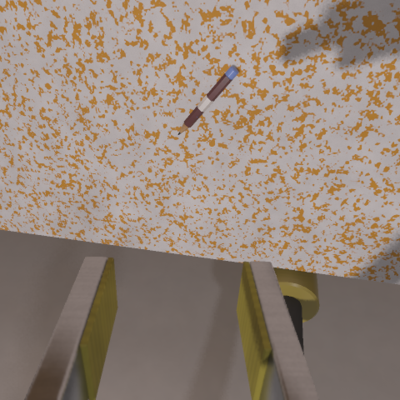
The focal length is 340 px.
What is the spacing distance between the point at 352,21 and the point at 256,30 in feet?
0.279

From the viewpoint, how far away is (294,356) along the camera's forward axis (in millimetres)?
77

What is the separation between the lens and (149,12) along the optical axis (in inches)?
13.27

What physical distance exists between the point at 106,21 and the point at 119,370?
599 mm

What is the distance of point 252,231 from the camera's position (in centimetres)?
46.1

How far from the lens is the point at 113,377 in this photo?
0.637 m

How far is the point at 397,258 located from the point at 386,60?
0.245m

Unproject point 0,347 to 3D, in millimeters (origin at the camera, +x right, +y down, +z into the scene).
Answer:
(-418, 308, 694)

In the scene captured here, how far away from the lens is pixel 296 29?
1.047 feet

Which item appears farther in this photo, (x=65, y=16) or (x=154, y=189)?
(x=154, y=189)

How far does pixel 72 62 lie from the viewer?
0.383 metres

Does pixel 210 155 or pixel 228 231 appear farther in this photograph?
pixel 228 231

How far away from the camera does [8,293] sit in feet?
2.678

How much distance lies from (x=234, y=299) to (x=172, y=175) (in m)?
0.448

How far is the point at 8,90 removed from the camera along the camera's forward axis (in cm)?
42.2

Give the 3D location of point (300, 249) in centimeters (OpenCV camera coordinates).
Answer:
(13.5, 6.7, 46.0)

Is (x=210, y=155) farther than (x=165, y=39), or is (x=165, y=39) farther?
(x=210, y=155)
